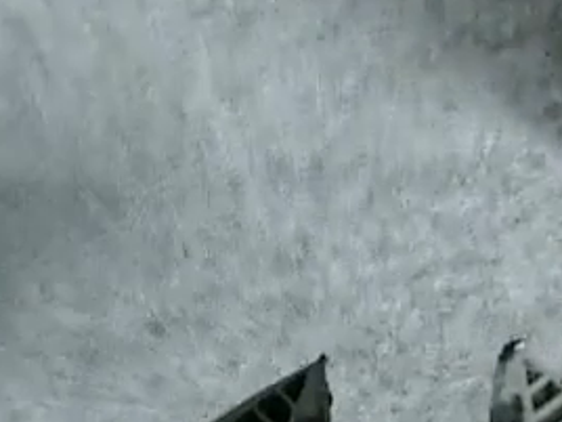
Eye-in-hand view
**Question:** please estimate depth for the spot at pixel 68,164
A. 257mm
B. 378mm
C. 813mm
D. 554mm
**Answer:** A

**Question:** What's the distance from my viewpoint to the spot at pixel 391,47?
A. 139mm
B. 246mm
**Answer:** B

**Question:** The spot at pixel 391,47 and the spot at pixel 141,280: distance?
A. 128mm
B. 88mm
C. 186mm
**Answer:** B

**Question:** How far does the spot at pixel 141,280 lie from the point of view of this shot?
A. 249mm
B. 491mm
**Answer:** A

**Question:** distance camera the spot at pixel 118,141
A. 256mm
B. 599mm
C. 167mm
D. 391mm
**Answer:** A

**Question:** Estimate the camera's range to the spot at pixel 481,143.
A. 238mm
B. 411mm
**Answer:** A

